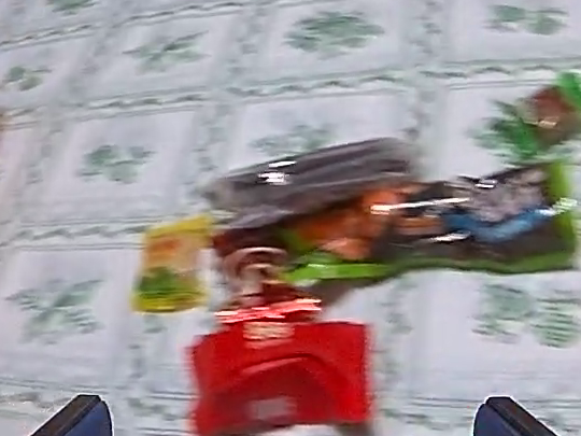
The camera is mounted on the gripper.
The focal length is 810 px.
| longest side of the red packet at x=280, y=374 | 6.2 centimeters |
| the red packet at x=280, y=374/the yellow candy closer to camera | The red packet |
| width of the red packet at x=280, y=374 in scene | 3.9 centimeters |
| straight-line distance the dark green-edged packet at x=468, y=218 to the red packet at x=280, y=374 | 8.9 centimeters |
